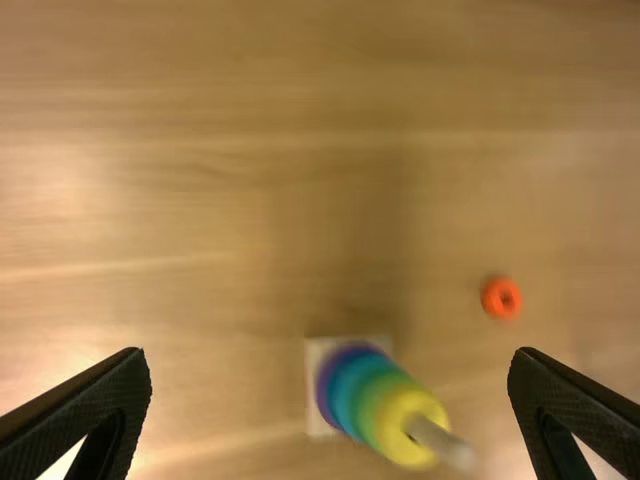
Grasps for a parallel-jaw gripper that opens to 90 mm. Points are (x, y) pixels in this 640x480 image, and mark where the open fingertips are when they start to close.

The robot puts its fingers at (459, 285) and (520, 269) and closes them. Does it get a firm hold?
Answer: No

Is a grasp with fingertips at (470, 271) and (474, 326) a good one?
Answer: No

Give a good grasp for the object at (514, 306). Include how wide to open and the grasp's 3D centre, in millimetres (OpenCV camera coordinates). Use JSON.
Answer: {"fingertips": [[493, 271], [496, 325]], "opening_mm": 59, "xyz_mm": [188, 66, 427]}

